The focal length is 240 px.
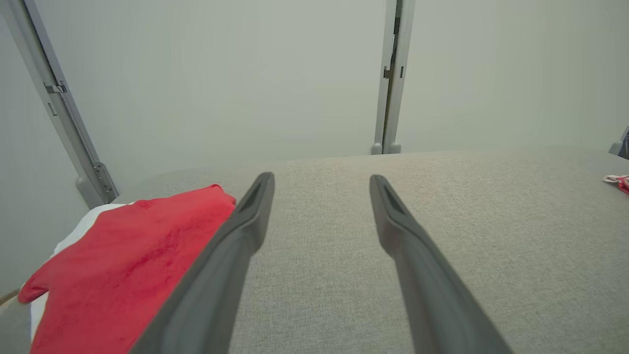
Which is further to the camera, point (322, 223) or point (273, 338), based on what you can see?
point (322, 223)

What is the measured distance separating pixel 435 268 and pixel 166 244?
0.763 ft

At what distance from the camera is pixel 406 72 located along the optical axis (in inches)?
30.32

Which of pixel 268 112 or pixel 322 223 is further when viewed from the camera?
pixel 268 112

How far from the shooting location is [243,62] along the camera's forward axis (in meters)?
0.71

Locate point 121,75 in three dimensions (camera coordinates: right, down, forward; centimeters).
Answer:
(-57.2, -27.9, 68.8)

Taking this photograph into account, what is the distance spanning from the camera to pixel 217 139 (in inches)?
31.89

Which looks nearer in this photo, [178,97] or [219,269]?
[219,269]

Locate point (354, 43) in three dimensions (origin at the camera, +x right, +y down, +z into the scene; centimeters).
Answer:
(12.0, -38.1, 71.9)

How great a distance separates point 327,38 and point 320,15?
6.3 centimetres

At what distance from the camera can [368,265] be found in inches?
9.78

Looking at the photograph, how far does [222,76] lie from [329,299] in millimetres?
707

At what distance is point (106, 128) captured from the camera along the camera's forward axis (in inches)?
29.63

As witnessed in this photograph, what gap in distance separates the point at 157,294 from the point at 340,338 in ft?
0.51

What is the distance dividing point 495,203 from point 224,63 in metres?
0.74

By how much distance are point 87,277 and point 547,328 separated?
38.5cm

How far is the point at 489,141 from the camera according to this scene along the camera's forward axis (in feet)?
2.97

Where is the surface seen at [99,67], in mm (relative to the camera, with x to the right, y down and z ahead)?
(-629, -298, 671)

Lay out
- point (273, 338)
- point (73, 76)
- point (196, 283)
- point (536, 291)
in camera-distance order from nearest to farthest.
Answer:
point (196, 283), point (273, 338), point (536, 291), point (73, 76)

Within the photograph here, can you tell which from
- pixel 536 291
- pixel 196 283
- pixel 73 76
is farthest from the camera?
pixel 73 76

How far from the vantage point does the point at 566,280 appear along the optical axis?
227mm

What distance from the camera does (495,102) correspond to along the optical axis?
2.739 ft

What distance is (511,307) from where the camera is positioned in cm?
20.8
